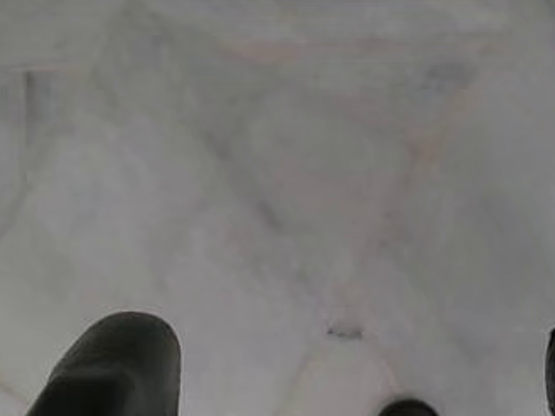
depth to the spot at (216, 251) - 0.653 meters.
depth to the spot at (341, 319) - 0.634 meters.
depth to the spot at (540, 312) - 0.620 meters.
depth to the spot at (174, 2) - 0.686 meters.
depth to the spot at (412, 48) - 0.661 meters.
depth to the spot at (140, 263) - 0.658 meters.
